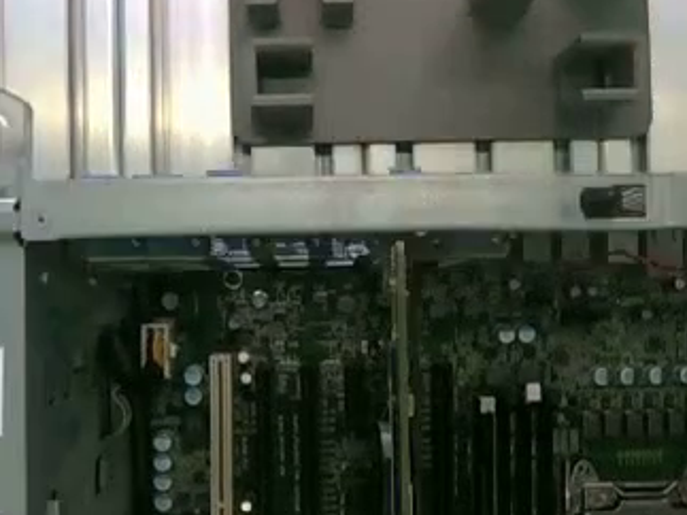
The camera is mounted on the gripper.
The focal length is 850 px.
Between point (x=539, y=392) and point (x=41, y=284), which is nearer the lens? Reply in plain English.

Between point (x=41, y=284) and point (x=539, y=392), the one closer to the camera is point (x=41, y=284).

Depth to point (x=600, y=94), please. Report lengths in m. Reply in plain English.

Looking through the camera, point (x=600, y=94) is about 0.378 m away.

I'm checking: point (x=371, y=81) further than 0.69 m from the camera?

no

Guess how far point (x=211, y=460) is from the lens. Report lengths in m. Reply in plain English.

The distance from the camera to point (x=211, y=460) is 0.373 m.

